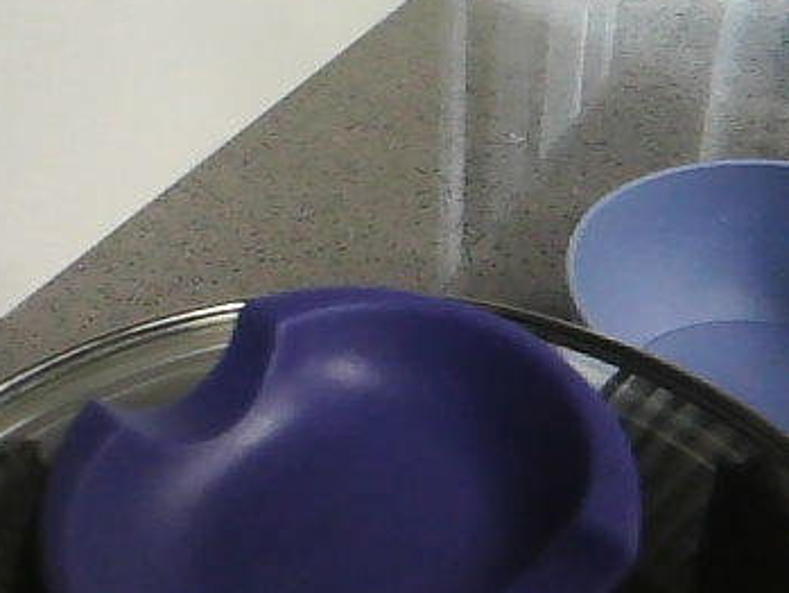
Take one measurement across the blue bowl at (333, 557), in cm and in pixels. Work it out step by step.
True span ≈ 5.6 cm
Opposite edges: (44, 526), (638, 526)
Span in the image = 638 − 44 = 594 px
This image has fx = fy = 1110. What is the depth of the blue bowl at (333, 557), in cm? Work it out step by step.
Distance from the camera = focal length × true span / span in the image = 1110 × 5.6 / 594 = 10.5 cm
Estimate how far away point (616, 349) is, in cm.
19.6
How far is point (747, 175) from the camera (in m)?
0.41
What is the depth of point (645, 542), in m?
0.15
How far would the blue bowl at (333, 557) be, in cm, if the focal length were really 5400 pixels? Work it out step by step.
Distance from the camera = focal length × true span / span in the image = 5400 × 5.6 / 594 = 50.9 cm
